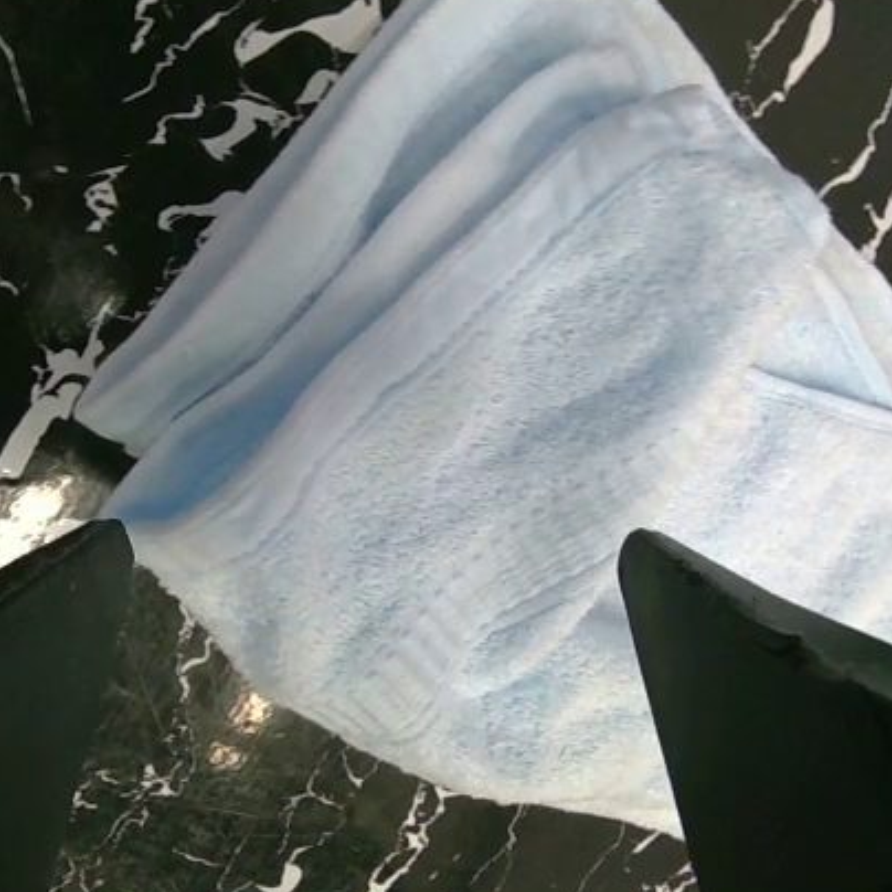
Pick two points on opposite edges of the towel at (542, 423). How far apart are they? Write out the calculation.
True size ~ 15.6 cm
Endpoints: (239, 668), (819, 201)
Apparent size = sqrt((819 - 239)**2 + (668 - 201)**2) = 745 px
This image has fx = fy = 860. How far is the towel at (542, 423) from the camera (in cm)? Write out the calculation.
Distance from the camera = focal length * true size / apparent size = 860 * 15.6 / 745 = 18.0 cm
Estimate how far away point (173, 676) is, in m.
0.210
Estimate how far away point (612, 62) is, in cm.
19.3
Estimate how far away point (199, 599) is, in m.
0.176
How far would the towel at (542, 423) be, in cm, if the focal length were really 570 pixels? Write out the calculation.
Distance from the camera = focal length * true size / apparent size = 570 * 15.6 / 745 = 11.9 cm
